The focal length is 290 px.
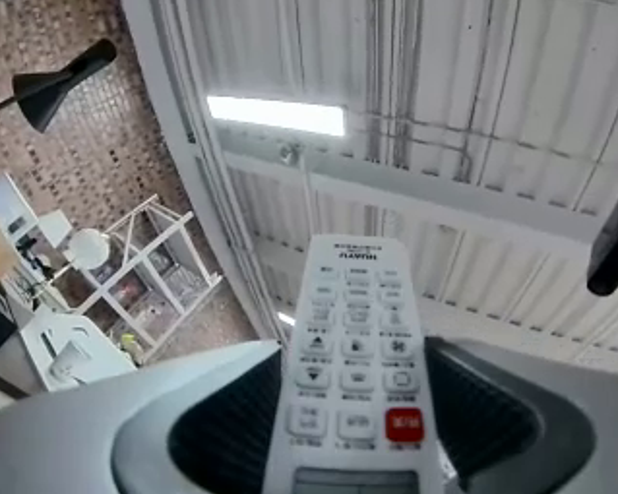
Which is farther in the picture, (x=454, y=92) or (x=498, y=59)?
(x=454, y=92)

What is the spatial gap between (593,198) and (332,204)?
7.563 ft

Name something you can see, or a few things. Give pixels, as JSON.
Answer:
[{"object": "remote control", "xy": [357, 388]}]

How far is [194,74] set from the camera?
7.204 feet

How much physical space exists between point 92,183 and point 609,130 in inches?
153.92

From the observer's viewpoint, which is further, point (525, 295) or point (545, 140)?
point (525, 295)

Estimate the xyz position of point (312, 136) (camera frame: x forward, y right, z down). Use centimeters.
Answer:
(247.3, 2.3, -97.4)

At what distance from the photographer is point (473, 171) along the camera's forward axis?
1932 mm

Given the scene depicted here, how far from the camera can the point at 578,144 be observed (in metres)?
1.370

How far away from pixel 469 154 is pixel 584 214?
1001 millimetres

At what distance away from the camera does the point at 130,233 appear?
2454mm

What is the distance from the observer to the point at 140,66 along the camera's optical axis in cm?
217.2

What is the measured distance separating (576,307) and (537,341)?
2.134 ft

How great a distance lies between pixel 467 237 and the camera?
2.353 metres

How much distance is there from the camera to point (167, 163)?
2.832m

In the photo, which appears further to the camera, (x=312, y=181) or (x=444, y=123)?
(x=312, y=181)

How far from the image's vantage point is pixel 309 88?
216.4cm

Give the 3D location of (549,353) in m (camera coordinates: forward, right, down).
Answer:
(2.664, 2.637, 1.313)
